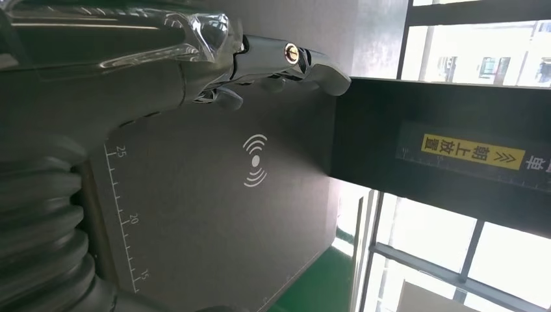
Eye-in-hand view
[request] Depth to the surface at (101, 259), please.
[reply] Its depth is about 0.184 metres.
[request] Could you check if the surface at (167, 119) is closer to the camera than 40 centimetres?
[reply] Yes.
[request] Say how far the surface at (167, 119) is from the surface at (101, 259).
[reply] About 0.105 metres apart.
